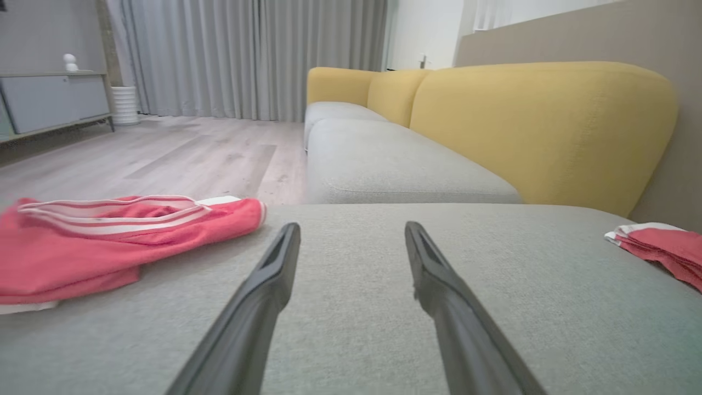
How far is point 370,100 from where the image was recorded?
254.7 cm

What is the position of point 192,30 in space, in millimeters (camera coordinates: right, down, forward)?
(-1779, -2005, 2919)

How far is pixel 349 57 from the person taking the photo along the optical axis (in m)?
3.294

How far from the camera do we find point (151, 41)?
289.0cm

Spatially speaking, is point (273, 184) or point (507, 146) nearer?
point (507, 146)

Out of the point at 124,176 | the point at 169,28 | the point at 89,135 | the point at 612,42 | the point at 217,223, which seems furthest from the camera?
the point at 169,28

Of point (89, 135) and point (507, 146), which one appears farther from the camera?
point (89, 135)

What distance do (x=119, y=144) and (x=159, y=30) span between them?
1775 millimetres

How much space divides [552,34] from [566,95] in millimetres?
605

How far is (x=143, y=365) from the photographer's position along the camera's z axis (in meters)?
0.176

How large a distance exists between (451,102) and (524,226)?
36.69 inches

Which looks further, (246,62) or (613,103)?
(246,62)

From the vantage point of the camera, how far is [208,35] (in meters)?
2.965

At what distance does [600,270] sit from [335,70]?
2.754 meters

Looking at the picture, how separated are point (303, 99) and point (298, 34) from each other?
0.724m

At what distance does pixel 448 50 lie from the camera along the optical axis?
177.4 cm

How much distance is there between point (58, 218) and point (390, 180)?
0.573m

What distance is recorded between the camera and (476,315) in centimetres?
7.0

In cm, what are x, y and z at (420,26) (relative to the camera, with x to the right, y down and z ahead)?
(58.3, -154.1, 221.3)

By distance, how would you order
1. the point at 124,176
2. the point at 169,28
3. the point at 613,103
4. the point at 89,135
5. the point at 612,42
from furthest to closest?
the point at 169,28
the point at 89,135
the point at 124,176
the point at 612,42
the point at 613,103

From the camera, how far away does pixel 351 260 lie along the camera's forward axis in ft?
0.962

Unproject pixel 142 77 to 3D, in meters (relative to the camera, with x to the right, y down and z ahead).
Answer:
(-2.421, -1.529, 3.003)

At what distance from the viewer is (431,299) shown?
8.6cm
